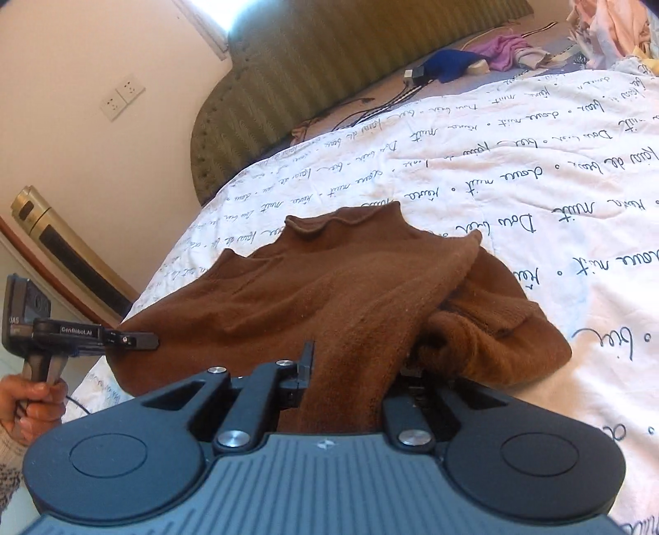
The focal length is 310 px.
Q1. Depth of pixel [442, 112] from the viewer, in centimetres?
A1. 40.4 cm

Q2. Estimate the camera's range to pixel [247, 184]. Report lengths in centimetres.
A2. 62.9 cm

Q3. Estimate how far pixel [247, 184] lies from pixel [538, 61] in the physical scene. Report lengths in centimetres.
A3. 82.1 cm

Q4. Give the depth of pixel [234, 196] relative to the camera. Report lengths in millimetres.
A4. 625 mm

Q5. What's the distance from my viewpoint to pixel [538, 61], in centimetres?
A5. 51.0 cm

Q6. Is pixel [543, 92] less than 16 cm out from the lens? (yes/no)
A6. no

